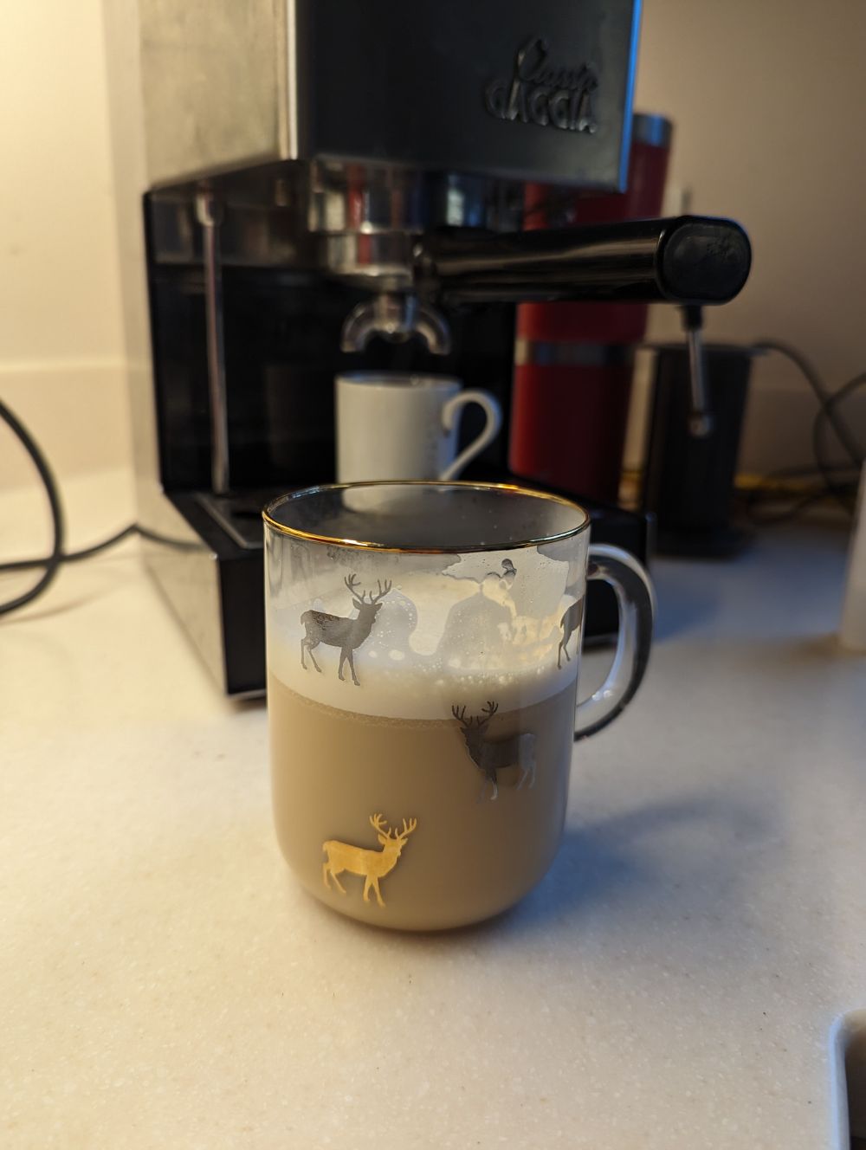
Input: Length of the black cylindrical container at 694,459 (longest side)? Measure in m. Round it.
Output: 0.11 m.
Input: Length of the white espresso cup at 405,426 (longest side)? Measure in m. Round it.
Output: 0.07 m.
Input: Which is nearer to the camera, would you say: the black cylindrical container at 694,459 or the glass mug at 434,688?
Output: The glass mug.
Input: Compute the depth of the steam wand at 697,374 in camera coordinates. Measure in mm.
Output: 636 mm.
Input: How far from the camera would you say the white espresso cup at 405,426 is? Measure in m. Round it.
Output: 0.59 m.
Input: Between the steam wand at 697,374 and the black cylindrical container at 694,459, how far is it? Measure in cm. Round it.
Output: 12 cm.
